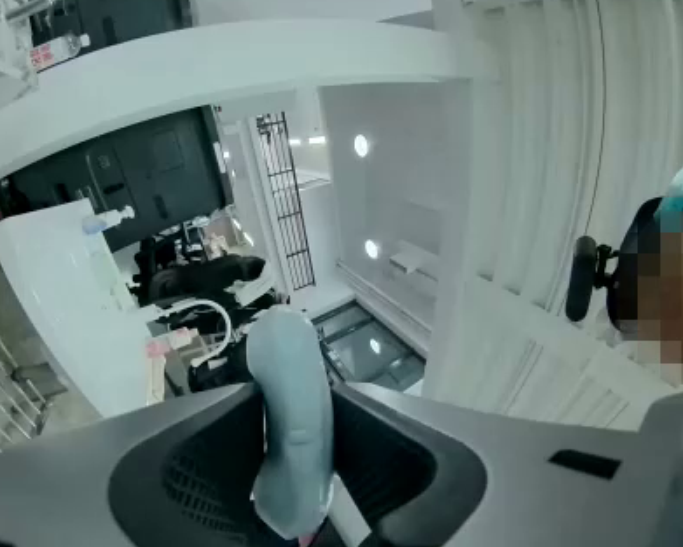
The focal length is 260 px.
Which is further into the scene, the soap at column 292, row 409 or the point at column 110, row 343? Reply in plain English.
the point at column 110, row 343
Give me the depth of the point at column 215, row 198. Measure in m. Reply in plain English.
1.07 m from the camera.
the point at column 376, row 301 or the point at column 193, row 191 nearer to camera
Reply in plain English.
The point at column 193, row 191.
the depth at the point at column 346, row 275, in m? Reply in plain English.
The camera is 7.83 m from the point at column 346, row 275.
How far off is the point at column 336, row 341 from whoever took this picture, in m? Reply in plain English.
It's roughly 6.88 m from the lens.
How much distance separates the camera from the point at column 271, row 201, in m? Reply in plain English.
The depth is 6.18 m.
